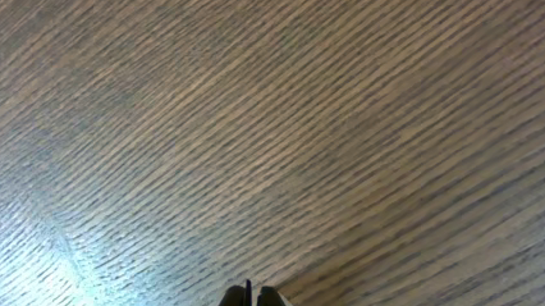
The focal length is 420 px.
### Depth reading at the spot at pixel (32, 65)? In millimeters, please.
144 mm

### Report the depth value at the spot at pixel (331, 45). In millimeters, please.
124 mm

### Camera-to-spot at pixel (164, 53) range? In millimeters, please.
134 mm

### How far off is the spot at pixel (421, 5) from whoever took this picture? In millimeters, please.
119 mm

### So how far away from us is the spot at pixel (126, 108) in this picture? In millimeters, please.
137 mm

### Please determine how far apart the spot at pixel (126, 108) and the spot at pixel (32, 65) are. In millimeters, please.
41 mm

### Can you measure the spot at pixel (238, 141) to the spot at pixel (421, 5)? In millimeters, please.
66 mm

